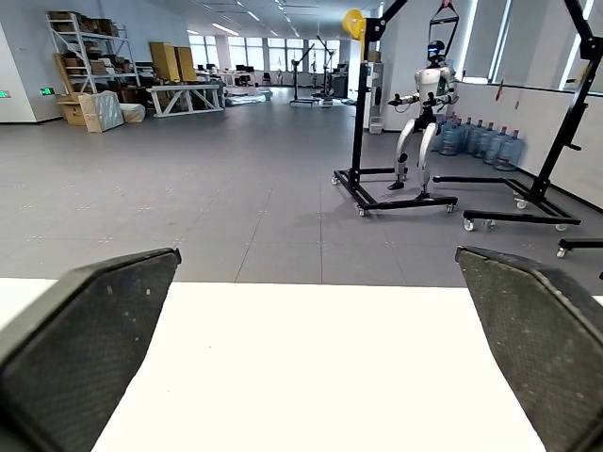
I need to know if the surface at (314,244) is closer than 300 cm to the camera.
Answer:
Yes
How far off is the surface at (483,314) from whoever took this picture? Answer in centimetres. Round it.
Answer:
9 cm
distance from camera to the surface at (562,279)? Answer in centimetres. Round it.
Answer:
6 cm
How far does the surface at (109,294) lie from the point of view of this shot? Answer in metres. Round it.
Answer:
0.07 m
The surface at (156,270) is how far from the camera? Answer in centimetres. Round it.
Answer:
9 cm
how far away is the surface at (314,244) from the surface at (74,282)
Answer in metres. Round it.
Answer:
1.97 m
